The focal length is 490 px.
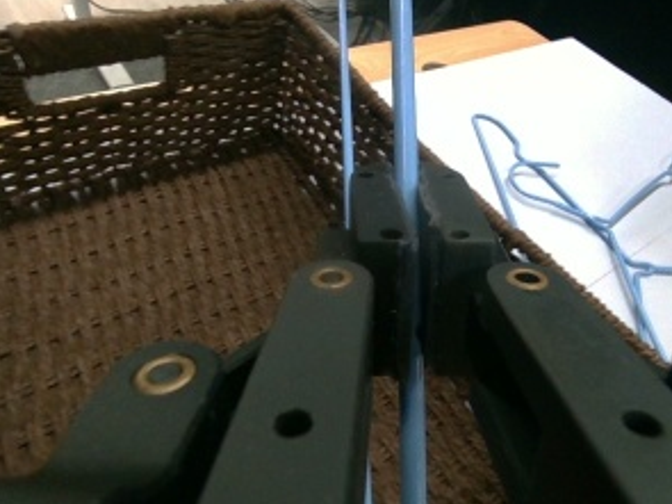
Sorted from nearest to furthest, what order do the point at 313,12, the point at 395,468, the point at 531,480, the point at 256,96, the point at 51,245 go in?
1. the point at 531,480
2. the point at 395,468
3. the point at 51,245
4. the point at 256,96
5. the point at 313,12

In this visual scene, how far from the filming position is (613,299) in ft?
1.222

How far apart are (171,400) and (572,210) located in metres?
0.437

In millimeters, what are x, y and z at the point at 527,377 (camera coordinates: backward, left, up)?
(-64, -26, -17)

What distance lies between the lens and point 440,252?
0.282 feet

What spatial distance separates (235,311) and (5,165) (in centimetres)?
16.6

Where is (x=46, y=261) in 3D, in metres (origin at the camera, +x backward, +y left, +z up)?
(-0.311, 0.176, -0.006)

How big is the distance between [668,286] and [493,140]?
0.682 feet

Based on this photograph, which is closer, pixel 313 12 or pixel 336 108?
pixel 336 108

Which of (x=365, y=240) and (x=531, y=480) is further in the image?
(x=365, y=240)

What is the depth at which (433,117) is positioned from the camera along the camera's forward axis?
1.626 feet

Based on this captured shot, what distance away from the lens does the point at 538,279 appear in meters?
0.080

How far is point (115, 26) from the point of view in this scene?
0.291 m

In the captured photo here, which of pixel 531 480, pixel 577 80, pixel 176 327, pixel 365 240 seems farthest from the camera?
pixel 577 80

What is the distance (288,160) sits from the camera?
1.325ft

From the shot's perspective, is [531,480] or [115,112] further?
[115,112]

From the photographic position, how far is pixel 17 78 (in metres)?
0.283

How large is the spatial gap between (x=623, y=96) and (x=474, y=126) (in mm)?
257

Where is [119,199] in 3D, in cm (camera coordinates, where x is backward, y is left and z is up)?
(-35.1, 14.9, 3.6)

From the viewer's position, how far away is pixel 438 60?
2.031 ft

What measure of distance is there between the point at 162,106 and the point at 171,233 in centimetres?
8.9

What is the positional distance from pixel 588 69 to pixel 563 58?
0.036m

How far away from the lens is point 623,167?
498 mm
